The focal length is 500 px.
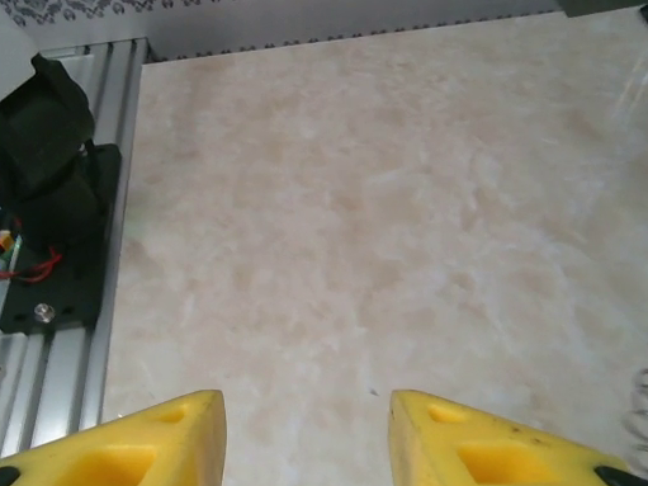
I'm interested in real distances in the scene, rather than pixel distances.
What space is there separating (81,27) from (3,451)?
1.635 feet

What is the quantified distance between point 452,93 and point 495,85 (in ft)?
0.162

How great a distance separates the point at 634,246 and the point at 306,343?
266mm

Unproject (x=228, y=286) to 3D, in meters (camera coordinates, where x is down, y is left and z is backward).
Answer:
(0.033, 0.073, -0.380)

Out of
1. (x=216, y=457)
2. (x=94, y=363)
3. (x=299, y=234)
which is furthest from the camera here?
(x=299, y=234)

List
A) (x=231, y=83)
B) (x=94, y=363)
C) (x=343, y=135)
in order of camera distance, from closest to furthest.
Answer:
(x=94, y=363) → (x=343, y=135) → (x=231, y=83)

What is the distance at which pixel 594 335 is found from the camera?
0.347 meters

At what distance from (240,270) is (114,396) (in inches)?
4.89

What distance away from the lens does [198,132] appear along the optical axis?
495 millimetres

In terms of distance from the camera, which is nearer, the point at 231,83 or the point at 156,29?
the point at 231,83

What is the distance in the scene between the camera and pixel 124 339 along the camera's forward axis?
0.353 m

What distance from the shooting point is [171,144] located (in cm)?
48.6

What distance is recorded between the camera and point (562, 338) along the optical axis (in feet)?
1.138

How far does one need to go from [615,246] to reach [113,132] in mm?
472

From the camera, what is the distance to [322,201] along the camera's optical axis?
17.03 inches

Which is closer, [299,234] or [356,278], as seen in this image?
[356,278]

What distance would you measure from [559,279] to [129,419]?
362 millimetres

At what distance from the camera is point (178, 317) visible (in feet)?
1.191

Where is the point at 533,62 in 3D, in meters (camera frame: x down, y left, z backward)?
(-0.201, -0.234, -0.557)

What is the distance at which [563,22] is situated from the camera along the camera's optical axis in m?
0.610

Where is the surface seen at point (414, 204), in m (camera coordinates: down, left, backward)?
(-0.032, -0.076, -0.427)

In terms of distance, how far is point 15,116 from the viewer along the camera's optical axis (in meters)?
0.298

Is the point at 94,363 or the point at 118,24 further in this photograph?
the point at 118,24
